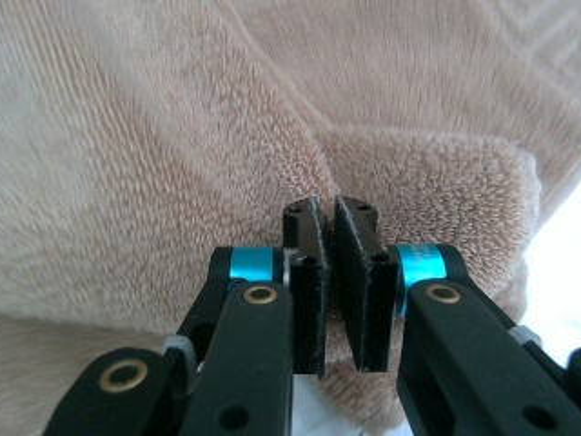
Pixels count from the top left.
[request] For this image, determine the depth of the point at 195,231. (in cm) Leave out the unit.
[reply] 11.5
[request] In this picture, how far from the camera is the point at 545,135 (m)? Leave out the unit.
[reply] 0.167
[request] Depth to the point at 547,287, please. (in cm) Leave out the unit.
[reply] 14.0
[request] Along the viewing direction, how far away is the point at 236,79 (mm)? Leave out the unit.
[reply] 136
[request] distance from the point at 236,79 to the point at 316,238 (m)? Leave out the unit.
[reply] 0.076
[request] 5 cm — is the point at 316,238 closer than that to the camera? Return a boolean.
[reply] False
